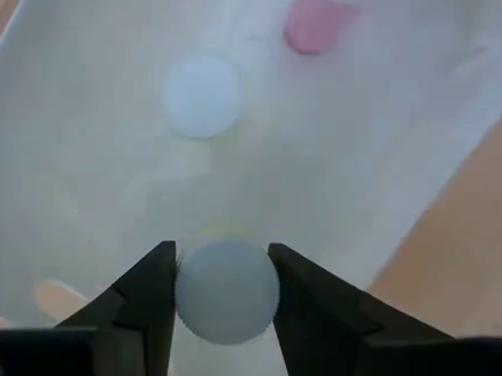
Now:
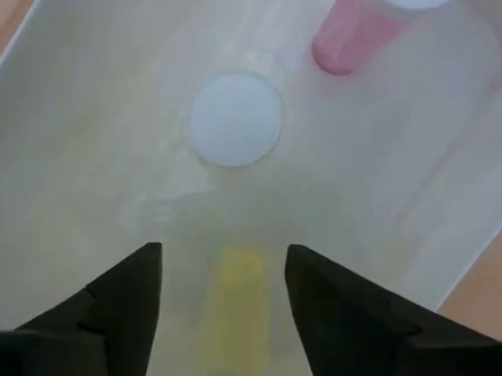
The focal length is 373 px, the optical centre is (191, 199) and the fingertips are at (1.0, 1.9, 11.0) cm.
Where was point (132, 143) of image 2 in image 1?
[120, 124]
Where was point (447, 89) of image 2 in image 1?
[408, 64]
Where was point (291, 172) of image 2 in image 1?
[265, 144]
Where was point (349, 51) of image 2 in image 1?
[313, 32]
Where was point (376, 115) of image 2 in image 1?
[343, 89]
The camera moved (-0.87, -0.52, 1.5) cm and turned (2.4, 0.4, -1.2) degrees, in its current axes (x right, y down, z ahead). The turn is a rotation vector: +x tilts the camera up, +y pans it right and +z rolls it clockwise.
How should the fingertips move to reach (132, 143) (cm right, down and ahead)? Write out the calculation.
Match in image 1: (120, 124)
Lens distortion: small
Corrected for the turn = (120, 124) rotated by (-2.4, -0.4, 1.2) degrees = (119, 139)
Parallax in x = 119 - 132 = -13 px
Pixels from centre = 119 - 191 = -72 px
Depth = (focal length * move right - pixels from centre * move ahead) / parallax = (373 * (-0.87) - (-72) * 1.5) / (-13) = (-324.51 - (-108)) / (-13) = -216.51 / (-13) = 16.7 cm
Right of the camera = (x - centre x) * depth / focal length = (132 - 191) * 16.7 / 373 = -2.6 cm
Down from the camera = (y - centre y) * depth / focal length = (143 - 199) * 16.7 / 373 = -2.5 cm
Offset = (right, down, depth) - fingertips = (-2.6, -2.5, 16.7) - (1.0, 1.9, 11.0) = (-3.6, -4.4, 5.7) cm
Between the fingers? no
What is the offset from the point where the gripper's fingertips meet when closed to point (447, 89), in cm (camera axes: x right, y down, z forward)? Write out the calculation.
Match in image 1: (408, 64)
Lens distortion: small
Corrected for the turn = (408, 64) rotated by (-2.4, -0.4, 1.2) degrees = (404, 86)
Parallax in x = 404 - 447 = -43 px
Pixels from centre = 404 - 191 = 213 px
Depth = (focal length * move right - pixels from centre * move ahead) / parallax = (373 * (-0.87) - 213 * 1.5) / (-43) = (-324.51 - 319.5) / (-43) = -644.01 / (-43) = 15.0 cm
Right of the camera = (x - centre x) * depth / focal length = (447 - 191) * 15.0 / 373 = 10.3 cm
Down from the camera = (y - centre y) * depth / focal length = (89 - 199) * 15.0 / 373 = -4.4 cm
Offset = (right, down, depth) - fingertips = (10.3, -4.4, 15.0) - (1.0, 1.9, 11.0) = (9.3, -6.3, 4.0) cm
Between the fingers? no
